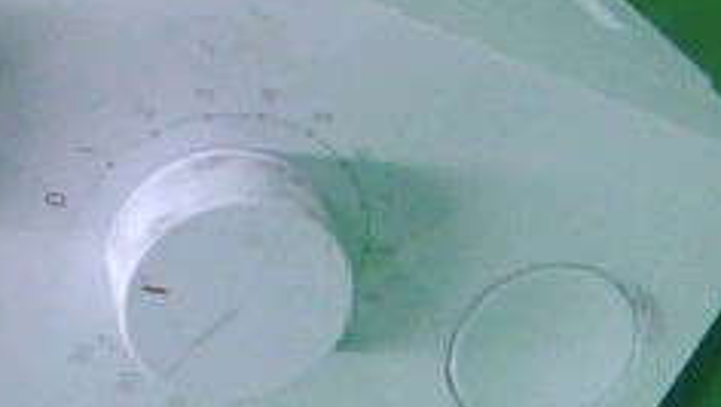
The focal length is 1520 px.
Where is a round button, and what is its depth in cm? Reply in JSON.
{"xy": [545, 341], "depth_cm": 26.3}
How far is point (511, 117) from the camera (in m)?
0.240
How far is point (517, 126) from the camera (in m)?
0.242
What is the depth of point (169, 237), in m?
0.222
